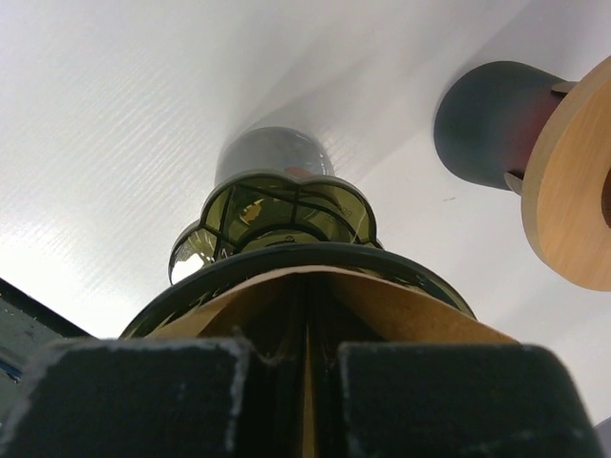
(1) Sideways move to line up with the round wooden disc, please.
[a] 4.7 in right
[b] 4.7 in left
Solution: [a]
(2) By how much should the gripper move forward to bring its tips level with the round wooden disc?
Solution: 1.1 in
